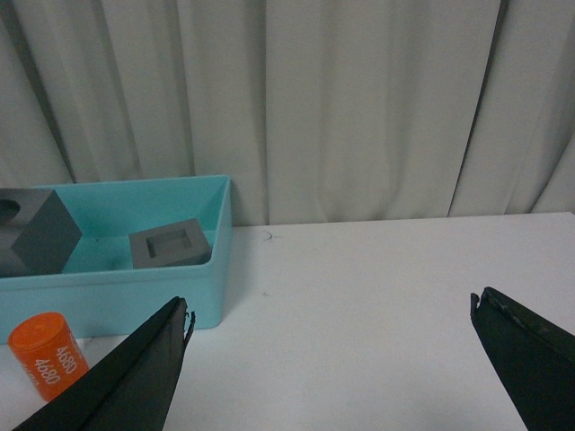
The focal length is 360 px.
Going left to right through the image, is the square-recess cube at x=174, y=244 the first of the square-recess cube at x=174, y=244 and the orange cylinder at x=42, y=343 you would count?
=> No
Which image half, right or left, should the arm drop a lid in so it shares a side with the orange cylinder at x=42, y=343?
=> Left
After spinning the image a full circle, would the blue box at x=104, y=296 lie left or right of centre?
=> Left
